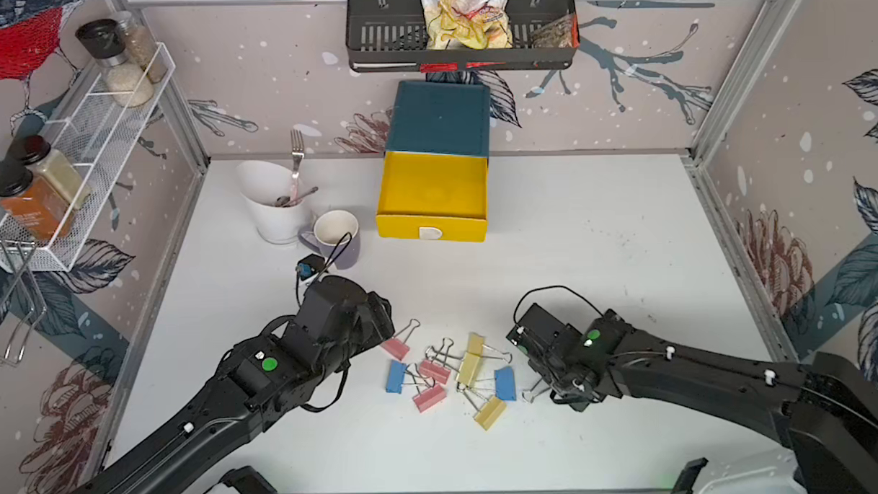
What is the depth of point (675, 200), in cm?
114.6
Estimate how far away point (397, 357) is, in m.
0.912
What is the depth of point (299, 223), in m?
1.025
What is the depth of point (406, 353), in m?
0.919
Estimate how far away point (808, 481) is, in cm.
44.7
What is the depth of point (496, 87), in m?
1.167
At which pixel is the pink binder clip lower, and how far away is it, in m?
(423, 399), 0.862 m
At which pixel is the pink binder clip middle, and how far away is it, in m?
(435, 368), 0.900 m
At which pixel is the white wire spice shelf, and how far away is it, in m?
(104, 113), 0.865 m
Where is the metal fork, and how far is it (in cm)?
(297, 140), 104.0 cm
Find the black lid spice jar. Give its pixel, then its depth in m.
(127, 84), 0.842 m
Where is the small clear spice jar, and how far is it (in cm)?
(143, 51), 86.9 cm
